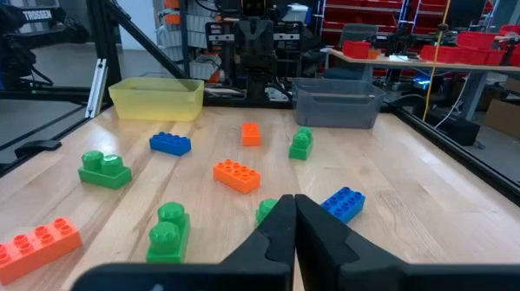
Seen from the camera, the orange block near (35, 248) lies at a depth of 25 cm.
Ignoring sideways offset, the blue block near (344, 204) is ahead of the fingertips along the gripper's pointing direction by 19 cm.
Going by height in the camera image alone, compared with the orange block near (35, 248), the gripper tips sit higher.
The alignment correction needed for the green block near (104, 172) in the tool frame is 22 cm to the left and 9 cm down.
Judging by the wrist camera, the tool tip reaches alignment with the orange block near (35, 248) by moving down.
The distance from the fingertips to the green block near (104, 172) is 34 cm.
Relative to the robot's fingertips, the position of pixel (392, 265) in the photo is lower.
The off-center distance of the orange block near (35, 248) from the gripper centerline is 22 cm to the left.
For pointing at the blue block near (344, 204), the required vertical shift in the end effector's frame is down.
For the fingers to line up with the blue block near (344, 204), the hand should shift 8 cm to the right.
